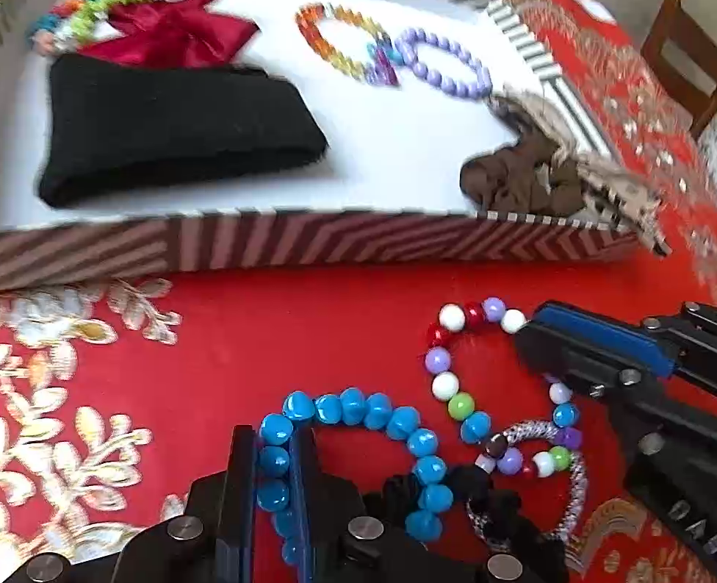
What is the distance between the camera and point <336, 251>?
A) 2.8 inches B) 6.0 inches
B

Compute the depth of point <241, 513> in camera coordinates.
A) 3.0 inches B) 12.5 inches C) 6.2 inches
A

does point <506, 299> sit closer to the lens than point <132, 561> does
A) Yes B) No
B

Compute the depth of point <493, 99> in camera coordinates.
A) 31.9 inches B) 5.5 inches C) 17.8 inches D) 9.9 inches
D

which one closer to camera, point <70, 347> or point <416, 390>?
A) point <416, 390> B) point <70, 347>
B

